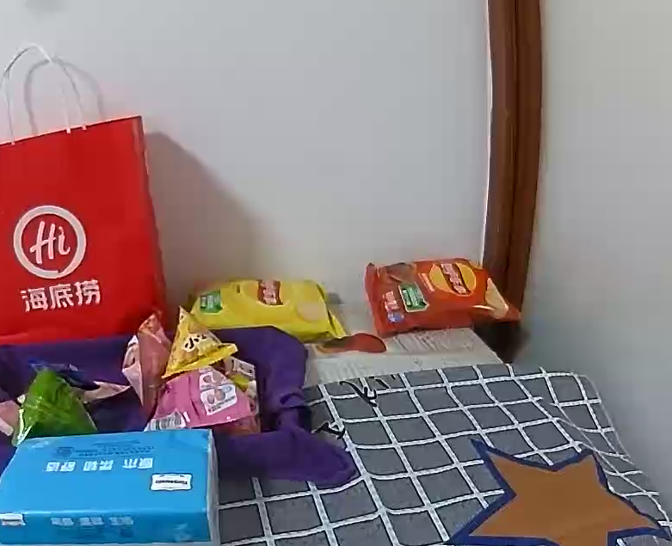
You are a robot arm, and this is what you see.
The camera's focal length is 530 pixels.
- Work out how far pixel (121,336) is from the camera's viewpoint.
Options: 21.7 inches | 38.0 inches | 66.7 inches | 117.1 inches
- 21.7 inches
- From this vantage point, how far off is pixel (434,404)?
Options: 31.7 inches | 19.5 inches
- 19.5 inches
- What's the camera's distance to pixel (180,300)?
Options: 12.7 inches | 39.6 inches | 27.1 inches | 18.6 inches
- 27.1 inches
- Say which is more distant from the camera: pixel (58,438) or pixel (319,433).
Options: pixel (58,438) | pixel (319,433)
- pixel (319,433)
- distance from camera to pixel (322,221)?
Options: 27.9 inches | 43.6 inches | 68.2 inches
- 27.9 inches
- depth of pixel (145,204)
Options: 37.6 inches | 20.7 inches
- 20.7 inches
